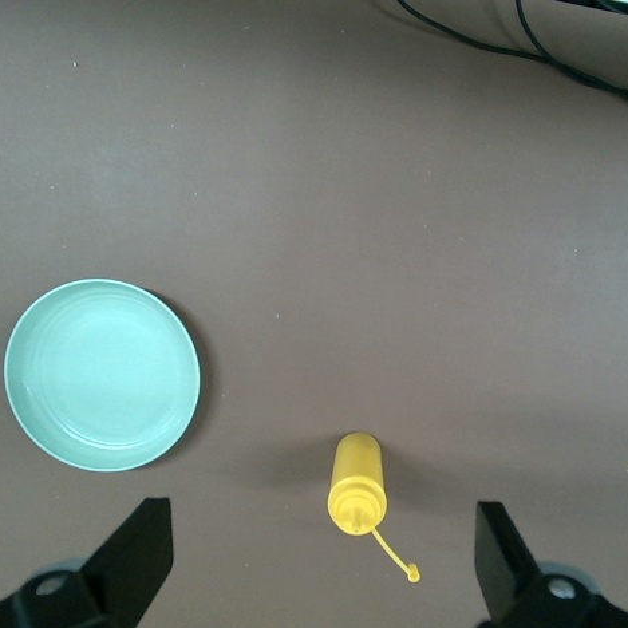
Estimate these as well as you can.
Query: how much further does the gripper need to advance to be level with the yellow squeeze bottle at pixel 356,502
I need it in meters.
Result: I'd say 0.233 m.
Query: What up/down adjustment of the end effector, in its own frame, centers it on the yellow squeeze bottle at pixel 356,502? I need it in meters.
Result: Shift 0.109 m down.
